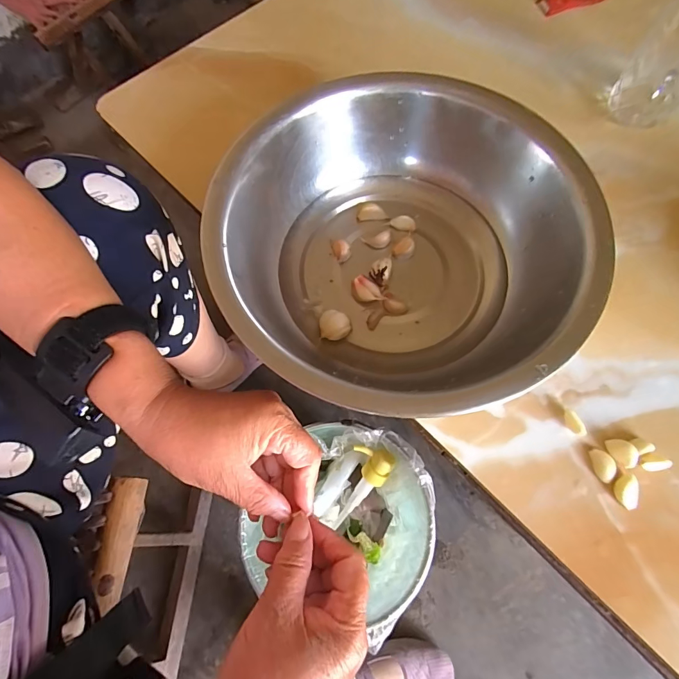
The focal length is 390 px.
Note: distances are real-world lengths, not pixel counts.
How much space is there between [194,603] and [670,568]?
59.4 centimetres

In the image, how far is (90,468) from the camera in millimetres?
369

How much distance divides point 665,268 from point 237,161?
1.293ft

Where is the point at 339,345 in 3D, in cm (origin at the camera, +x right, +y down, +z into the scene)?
(0.0, 0.5, 32.7)

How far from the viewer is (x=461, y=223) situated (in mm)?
357

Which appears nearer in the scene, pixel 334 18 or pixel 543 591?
pixel 334 18

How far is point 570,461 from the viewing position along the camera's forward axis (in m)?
0.300

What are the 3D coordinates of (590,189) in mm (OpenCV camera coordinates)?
(185, -111, 286)

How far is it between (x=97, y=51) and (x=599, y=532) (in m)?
1.281

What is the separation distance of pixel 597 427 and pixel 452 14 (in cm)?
50.4

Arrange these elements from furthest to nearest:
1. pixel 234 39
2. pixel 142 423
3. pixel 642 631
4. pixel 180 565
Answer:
pixel 180 565 → pixel 234 39 → pixel 642 631 → pixel 142 423

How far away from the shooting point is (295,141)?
336mm

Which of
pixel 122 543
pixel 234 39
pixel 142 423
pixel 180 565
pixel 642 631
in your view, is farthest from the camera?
pixel 180 565

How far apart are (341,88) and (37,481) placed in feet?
1.388

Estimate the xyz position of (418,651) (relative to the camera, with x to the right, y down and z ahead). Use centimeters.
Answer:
(11.1, 43.5, 54.0)

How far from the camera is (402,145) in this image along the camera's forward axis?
1.190ft

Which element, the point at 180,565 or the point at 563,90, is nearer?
the point at 563,90

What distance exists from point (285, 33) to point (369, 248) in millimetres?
326

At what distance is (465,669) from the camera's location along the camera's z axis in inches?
22.18

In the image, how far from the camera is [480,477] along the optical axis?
30.0 centimetres

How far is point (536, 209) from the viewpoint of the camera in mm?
320

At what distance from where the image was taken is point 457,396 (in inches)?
9.35

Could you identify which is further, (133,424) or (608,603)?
(608,603)
